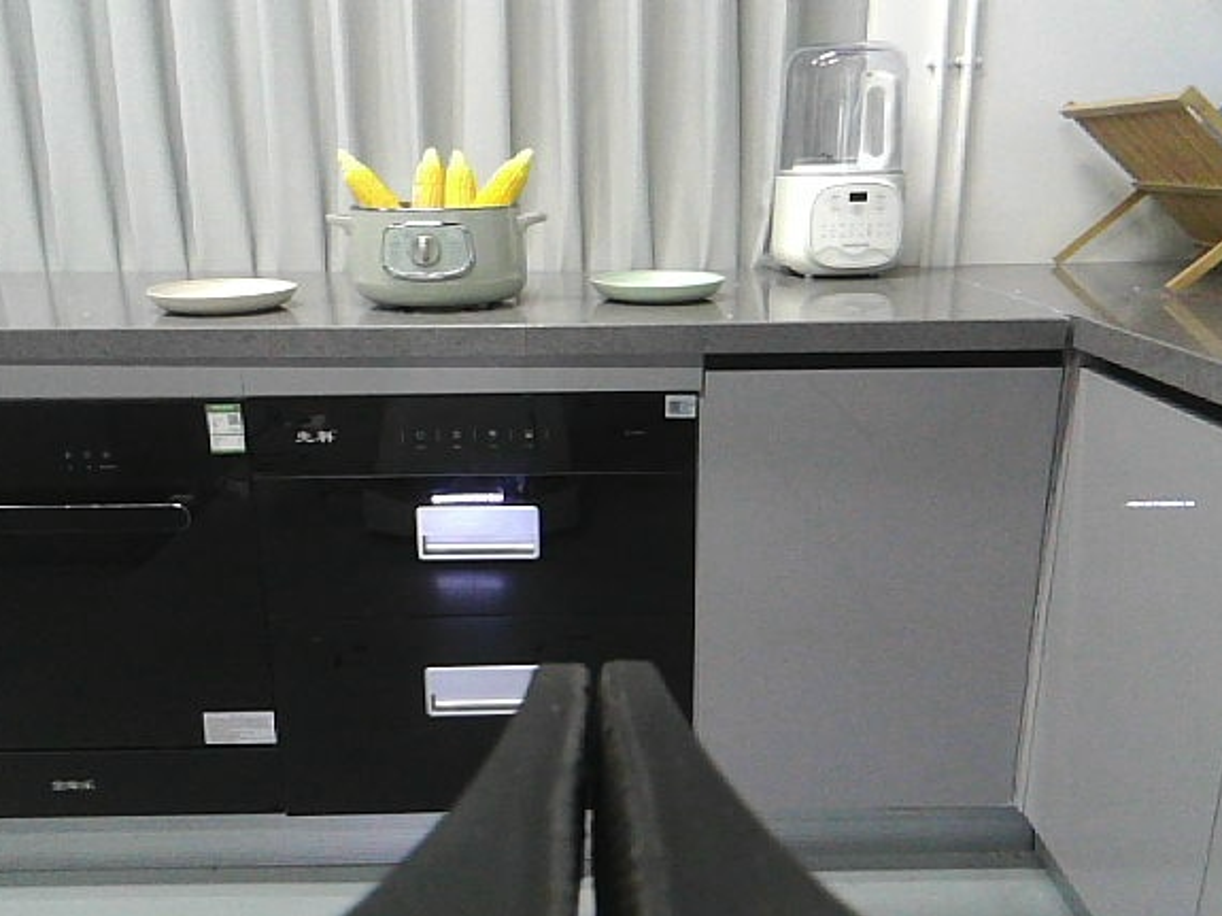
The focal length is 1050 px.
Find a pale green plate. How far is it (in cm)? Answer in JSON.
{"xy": [657, 285], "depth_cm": 146.5}
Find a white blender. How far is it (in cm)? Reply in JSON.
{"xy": [840, 164], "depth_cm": 169.5}
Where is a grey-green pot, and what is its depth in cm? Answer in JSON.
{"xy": [426, 256], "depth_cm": 135.3}
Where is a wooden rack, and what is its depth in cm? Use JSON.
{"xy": [1180, 185], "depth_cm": 161.2}
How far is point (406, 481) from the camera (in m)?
1.368
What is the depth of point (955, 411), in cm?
134.1
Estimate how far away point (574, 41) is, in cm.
177.2
